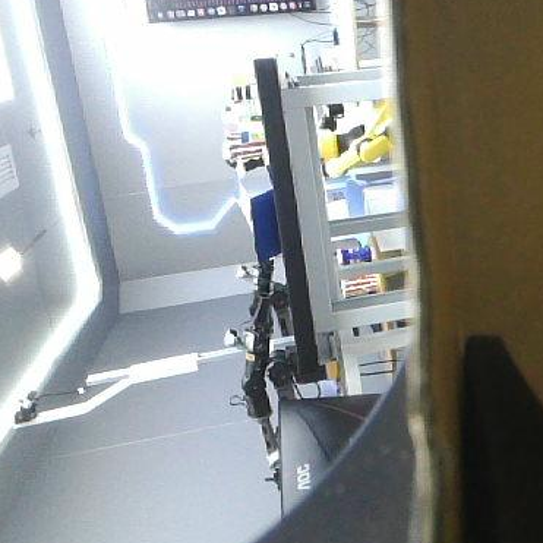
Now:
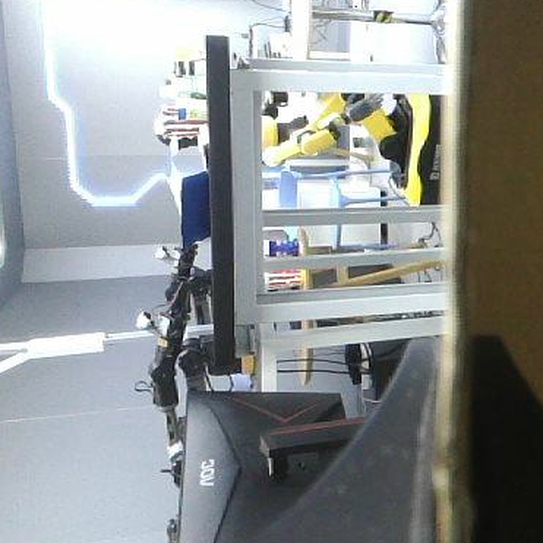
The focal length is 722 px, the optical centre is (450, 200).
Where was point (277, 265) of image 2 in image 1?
[352, 272]
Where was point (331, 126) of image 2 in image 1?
[387, 132]
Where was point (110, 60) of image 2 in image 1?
[175, 94]
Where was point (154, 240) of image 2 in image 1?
[235, 261]
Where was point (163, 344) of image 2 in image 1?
[250, 358]
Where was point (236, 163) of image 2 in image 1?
[297, 178]
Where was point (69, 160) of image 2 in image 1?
[149, 193]
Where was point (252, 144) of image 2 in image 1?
[310, 158]
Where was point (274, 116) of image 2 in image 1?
[333, 128]
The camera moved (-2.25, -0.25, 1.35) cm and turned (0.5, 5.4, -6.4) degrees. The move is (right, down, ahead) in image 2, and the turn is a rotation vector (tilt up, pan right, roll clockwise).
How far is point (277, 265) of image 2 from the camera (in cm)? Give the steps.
Same point in image 1: (352, 272)
Lens distortion: small
Corrected for the turn = (352, 272) rotated by (-0.5, -5.4, 6.4) degrees = (274, 264)
Disparity in x = 274 - 277 = -3 px, too small to triangulate
Depth ≈ 247.7 cm
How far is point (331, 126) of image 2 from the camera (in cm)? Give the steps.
Same point in image 1: (387, 132)
Lens distortion: small
Corrected for the turn = (387, 132) rotated by (-0.5, -5.4, 6.4) degrees = (326, 127)
Disparity in x = 326 - 331 = -5 px, too small to triangulate
Depth ≈ 331.2 cm
